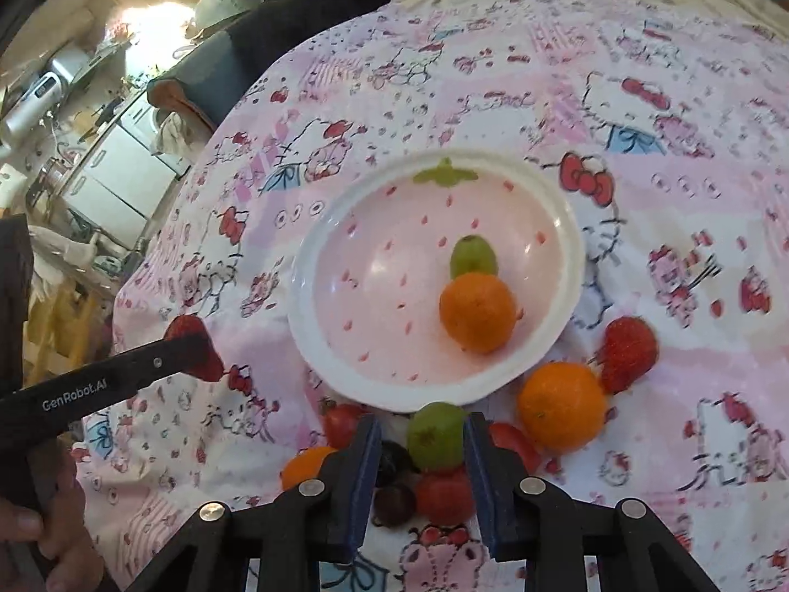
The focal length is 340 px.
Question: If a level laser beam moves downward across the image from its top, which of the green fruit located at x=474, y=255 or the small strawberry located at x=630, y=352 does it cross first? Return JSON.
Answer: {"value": "the green fruit"}

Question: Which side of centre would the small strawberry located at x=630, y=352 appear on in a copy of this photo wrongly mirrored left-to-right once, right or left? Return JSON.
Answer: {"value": "left"}

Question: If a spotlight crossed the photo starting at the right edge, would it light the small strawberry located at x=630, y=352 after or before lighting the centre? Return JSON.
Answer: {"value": "before"}

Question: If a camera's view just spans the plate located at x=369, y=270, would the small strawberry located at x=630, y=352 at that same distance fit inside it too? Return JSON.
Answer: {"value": "yes"}

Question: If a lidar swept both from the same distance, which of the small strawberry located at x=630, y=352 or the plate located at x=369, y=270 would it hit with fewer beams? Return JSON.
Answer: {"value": "the small strawberry"}

